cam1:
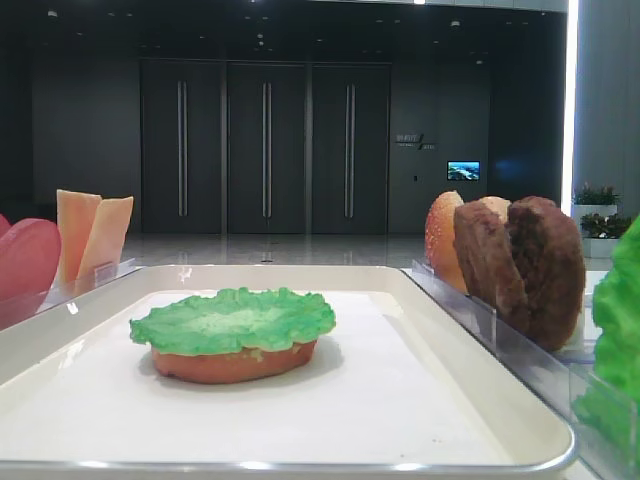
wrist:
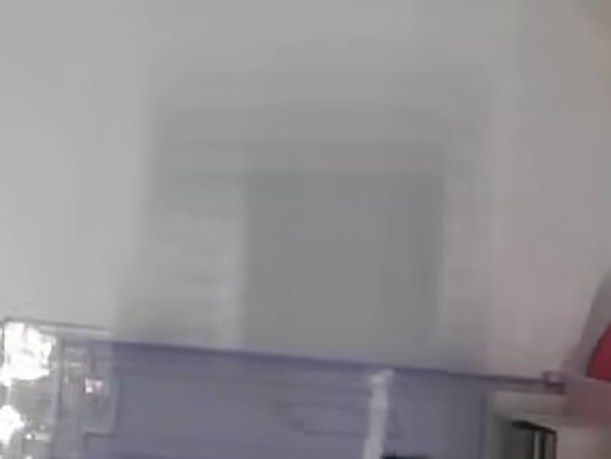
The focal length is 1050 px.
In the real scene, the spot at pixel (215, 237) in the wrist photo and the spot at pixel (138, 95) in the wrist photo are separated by 4.1 cm, point to point.
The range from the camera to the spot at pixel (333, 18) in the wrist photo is 27.3 cm.
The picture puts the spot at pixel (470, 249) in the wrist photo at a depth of 27.8 cm.
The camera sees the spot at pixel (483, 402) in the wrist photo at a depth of 27.8 cm.
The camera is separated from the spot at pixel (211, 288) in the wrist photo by 26.7 cm.
